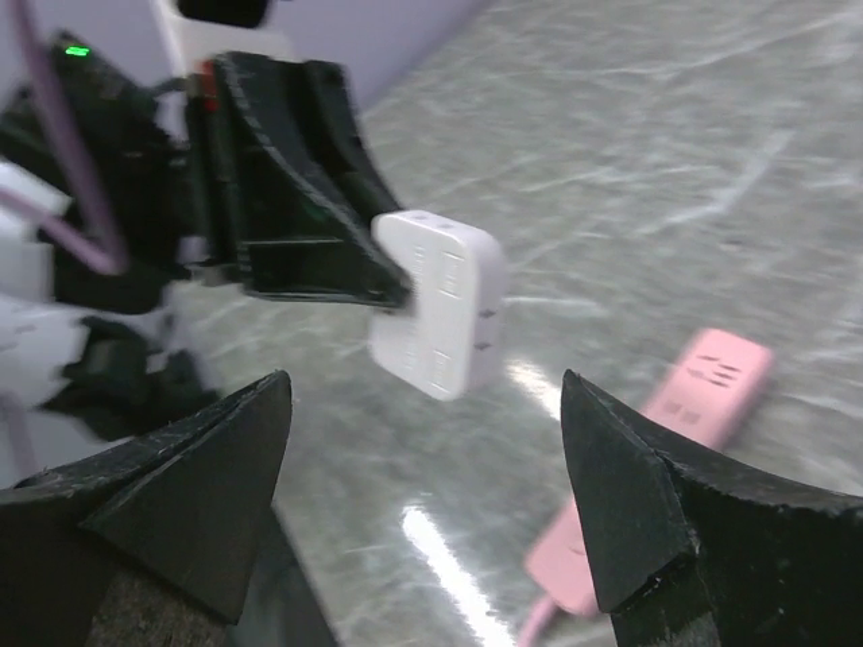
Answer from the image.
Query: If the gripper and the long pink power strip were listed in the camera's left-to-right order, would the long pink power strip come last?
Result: yes
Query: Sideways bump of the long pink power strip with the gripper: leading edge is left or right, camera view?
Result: right
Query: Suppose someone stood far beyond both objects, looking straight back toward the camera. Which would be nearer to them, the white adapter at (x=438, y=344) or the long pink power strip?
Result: the long pink power strip
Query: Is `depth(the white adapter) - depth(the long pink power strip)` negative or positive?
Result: negative
